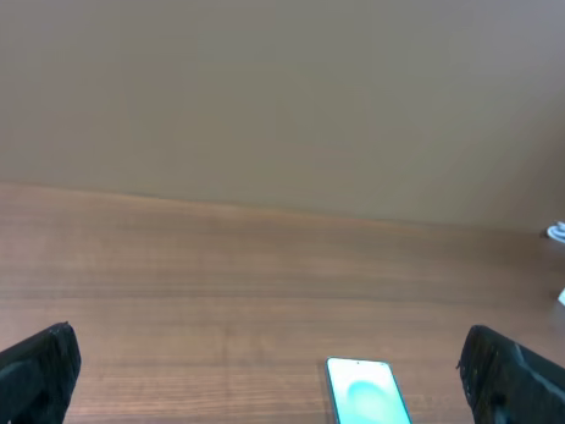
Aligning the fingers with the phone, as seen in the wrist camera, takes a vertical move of 25 centimetres down.
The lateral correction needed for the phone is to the right.
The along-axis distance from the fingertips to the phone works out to 18 centimetres.
